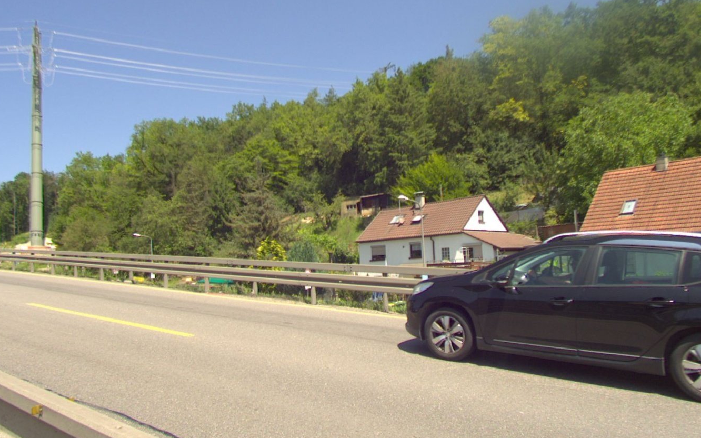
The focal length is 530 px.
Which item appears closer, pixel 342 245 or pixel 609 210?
pixel 609 210

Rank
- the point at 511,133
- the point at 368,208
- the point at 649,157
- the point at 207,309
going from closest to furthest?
the point at 207,309, the point at 649,157, the point at 511,133, the point at 368,208

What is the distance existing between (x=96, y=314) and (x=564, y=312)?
8.27 m

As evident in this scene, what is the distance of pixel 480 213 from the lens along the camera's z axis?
42.5 meters

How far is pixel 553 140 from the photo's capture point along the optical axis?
227ft

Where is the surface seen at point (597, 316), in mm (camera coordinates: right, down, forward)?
(2432, 943, 5435)

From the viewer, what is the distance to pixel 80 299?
40.5 feet

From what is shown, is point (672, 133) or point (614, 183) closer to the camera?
point (614, 183)

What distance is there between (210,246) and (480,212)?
4508 centimetres

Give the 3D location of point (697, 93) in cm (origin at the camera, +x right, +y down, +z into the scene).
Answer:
(3271, -1154, 5294)

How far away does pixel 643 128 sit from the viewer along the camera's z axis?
4034 centimetres

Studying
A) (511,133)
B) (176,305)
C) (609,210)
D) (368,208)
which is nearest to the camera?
(176,305)

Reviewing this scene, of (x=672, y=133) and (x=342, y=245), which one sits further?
(x=342, y=245)

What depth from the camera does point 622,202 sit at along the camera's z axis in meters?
33.1

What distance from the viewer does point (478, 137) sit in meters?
67.9

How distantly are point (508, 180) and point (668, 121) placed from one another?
25962 millimetres

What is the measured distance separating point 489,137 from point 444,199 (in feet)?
58.7

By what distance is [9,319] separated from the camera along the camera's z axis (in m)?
9.08

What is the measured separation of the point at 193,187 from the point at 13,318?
225 feet

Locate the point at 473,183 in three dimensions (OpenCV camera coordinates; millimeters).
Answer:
(12931, -3599, 57149)

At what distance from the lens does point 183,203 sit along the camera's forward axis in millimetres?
74139

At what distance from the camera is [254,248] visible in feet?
144

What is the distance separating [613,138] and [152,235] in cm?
5546
